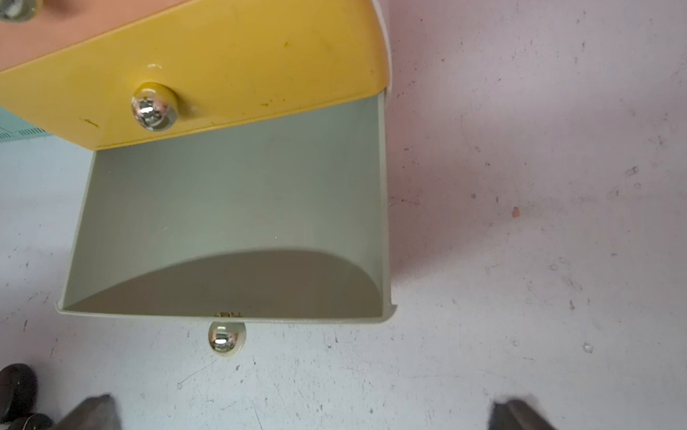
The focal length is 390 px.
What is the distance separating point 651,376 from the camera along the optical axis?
0.213 m

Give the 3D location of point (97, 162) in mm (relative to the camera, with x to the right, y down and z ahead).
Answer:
(-180, -35, 265)

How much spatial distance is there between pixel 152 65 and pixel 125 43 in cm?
1.5

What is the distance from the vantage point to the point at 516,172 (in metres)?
0.260

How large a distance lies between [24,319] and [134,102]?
0.344 m

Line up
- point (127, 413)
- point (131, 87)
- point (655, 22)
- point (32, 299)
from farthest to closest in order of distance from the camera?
point (32, 299) → point (127, 413) → point (655, 22) → point (131, 87)

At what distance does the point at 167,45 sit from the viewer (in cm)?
16.2

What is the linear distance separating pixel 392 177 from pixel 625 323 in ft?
0.504

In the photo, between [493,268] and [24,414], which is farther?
[24,414]

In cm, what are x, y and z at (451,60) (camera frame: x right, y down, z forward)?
(7.9, -10.9, 29.5)

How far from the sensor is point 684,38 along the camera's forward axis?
248 mm

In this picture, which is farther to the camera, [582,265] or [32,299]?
[32,299]

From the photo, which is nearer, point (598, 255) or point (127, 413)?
point (598, 255)

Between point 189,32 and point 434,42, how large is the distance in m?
0.208

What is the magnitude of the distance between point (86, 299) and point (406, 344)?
214mm

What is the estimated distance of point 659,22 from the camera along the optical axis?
0.836 ft

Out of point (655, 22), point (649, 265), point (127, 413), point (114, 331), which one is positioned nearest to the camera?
point (649, 265)

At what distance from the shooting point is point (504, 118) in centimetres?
27.1

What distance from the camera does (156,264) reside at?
283 millimetres

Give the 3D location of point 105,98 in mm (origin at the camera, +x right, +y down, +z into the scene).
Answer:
(-131, -60, 198)

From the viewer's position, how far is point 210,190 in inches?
12.03

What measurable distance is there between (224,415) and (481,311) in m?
0.195

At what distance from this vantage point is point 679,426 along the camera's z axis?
205 mm
